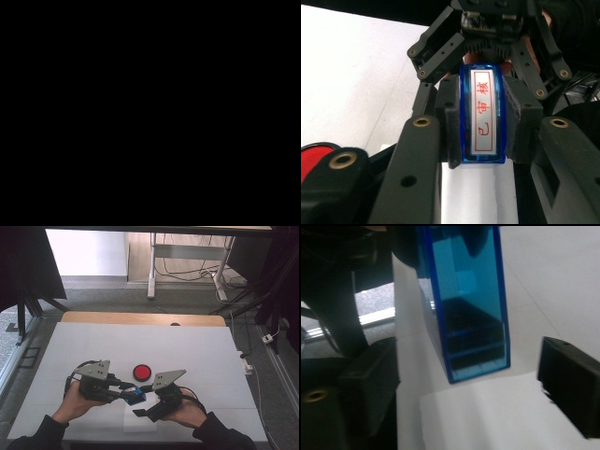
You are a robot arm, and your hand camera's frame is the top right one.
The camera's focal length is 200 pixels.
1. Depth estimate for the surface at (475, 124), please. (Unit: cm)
About 8.4 cm.
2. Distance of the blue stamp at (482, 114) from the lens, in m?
About 0.084 m.
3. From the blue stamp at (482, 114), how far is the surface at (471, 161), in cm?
About 2.1 cm.
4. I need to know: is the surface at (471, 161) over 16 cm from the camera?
Nope.
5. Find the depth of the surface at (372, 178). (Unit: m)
About 0.066 m.
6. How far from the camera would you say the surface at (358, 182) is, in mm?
About 56 mm.
